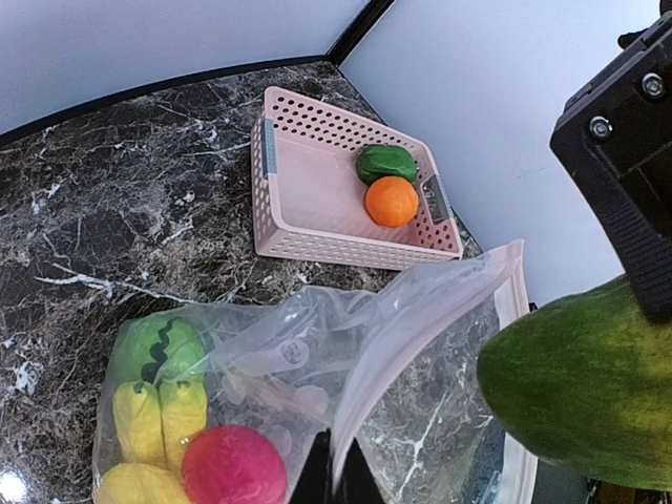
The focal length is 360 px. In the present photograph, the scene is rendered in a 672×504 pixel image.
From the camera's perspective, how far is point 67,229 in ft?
0.97

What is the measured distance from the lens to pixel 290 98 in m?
0.43

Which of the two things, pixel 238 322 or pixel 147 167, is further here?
pixel 147 167

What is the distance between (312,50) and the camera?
0.67 metres

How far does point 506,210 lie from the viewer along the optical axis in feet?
2.23

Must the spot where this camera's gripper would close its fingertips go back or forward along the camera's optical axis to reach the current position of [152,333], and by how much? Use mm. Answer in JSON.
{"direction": "forward", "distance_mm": 174}

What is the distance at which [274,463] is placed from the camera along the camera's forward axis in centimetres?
22.6

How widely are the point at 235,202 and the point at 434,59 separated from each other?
50.0 cm

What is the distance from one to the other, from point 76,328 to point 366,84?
72.0 centimetres

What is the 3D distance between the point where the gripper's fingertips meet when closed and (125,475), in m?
0.21

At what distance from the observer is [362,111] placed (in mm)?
661

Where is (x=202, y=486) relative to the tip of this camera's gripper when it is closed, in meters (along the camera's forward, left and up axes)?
(0.114, 0.090, -0.110)

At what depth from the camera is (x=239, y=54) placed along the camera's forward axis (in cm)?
53.4

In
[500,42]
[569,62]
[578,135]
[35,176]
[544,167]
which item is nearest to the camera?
[578,135]

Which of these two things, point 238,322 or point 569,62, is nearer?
point 238,322

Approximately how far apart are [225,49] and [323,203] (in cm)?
30.1

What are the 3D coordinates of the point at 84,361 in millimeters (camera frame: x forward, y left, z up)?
(263, 217, -97)

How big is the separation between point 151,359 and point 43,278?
0.469 feet

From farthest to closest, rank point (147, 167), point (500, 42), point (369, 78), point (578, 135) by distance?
point (369, 78) → point (500, 42) → point (147, 167) → point (578, 135)

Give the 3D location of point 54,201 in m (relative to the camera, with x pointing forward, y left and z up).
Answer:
(0.297, 0.283, 0.055)

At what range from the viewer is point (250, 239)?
413mm

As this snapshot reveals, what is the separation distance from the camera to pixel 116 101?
0.38 m

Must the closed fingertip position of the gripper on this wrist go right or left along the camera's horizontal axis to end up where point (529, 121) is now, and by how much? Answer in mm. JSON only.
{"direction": "right", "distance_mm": 377}

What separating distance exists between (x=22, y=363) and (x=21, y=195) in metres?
0.17

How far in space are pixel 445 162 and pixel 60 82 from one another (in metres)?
0.70

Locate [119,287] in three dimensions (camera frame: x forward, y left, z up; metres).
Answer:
(0.308, 0.201, -0.032)

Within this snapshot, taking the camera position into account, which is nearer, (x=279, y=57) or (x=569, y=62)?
(x=569, y=62)
